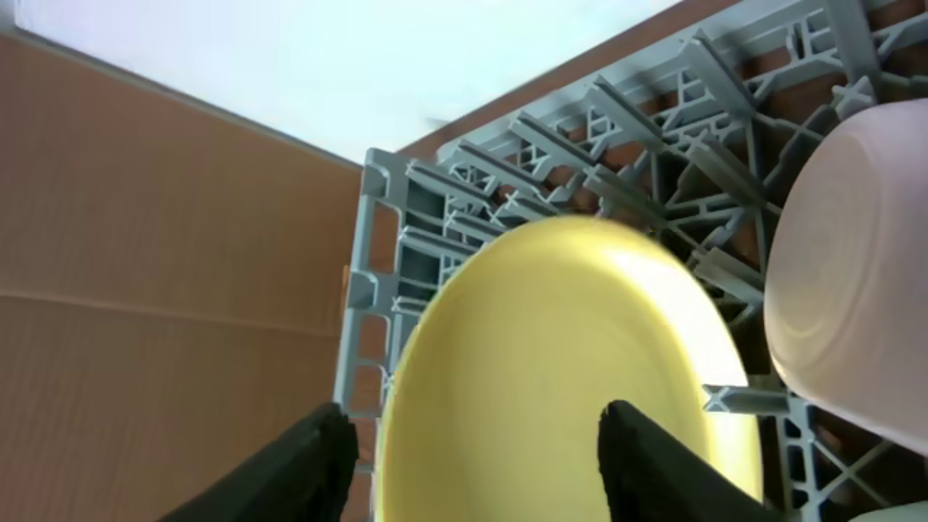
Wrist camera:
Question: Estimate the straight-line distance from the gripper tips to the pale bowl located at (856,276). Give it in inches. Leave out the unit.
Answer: 4.8

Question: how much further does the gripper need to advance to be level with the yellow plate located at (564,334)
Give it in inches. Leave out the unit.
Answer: 3.7

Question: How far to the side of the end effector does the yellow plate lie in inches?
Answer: right 1.6

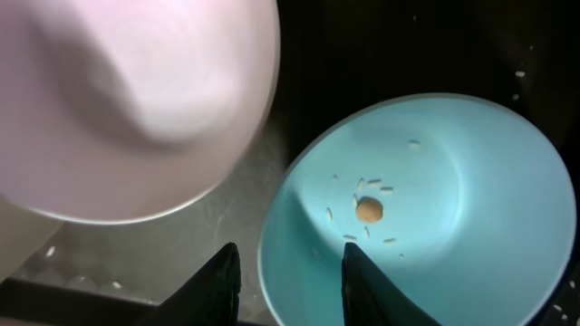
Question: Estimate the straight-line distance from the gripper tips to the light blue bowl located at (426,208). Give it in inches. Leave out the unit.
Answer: 3.7

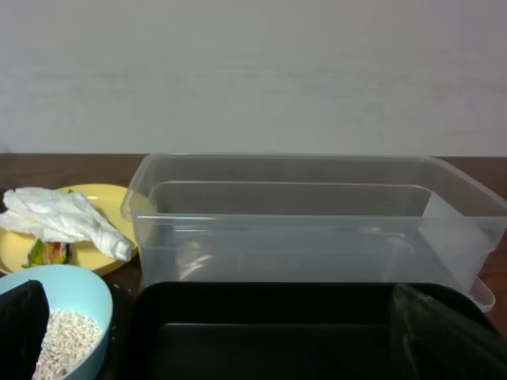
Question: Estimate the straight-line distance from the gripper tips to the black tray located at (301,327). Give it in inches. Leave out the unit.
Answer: 9.0

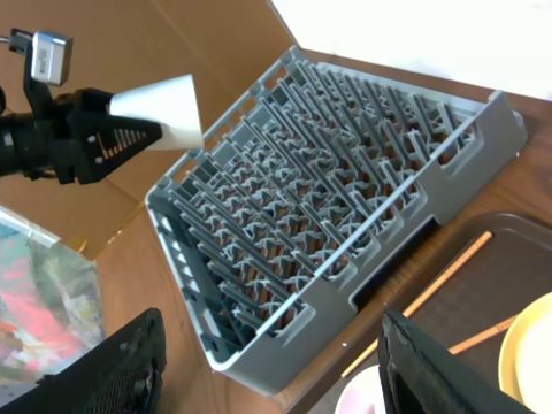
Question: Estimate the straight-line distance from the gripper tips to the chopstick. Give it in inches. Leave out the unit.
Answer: 15.6

